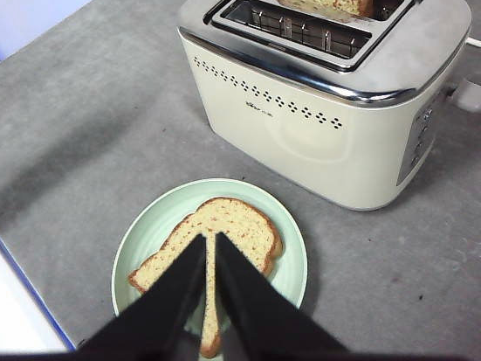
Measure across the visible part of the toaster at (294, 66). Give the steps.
Real span: about 24.9 cm
Edge pixels: (178, 31), (440, 111)
Span in pixels = sqrt((440 - 178)^2 + (111 - 31)^2) = 274 px
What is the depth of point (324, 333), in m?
0.071
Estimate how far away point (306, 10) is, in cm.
36.7
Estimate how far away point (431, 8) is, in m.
0.320
